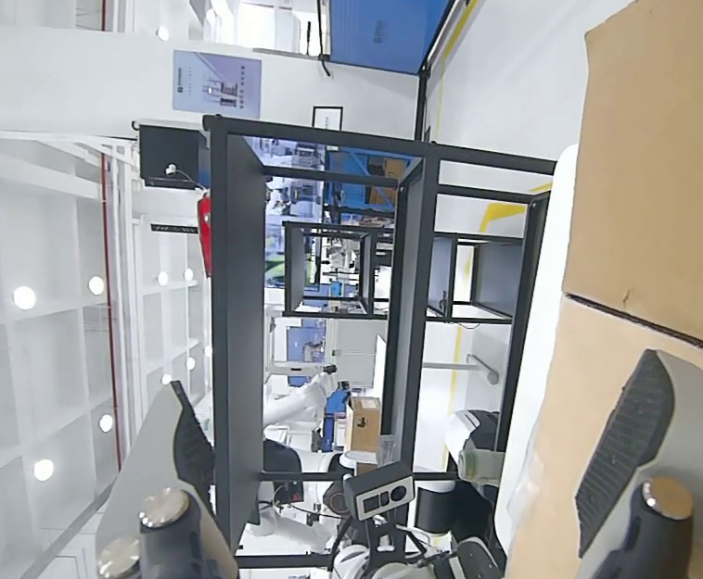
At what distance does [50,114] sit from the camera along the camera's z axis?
3.796 metres

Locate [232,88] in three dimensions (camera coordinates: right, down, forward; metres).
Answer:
(-0.998, -1.569, 3.981)

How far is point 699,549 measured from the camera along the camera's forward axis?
6.5 centimetres

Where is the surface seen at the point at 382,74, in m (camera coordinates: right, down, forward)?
(0.222, -1.785, 4.065)

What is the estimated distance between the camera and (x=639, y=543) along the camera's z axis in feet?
0.206

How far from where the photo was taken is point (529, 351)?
0.633m

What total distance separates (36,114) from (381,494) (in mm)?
4400

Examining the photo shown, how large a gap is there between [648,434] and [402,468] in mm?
387

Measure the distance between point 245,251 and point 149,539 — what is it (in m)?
0.857

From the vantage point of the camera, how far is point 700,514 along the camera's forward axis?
0.221ft

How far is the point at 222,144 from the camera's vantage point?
778 millimetres

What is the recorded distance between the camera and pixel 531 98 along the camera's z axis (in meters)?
2.115

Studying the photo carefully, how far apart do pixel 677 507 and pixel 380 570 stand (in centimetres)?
40.6

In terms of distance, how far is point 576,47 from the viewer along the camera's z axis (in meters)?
1.704

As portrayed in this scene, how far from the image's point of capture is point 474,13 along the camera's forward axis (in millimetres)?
3090

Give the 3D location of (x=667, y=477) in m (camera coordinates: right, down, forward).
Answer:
(0.057, 0.035, 0.071)
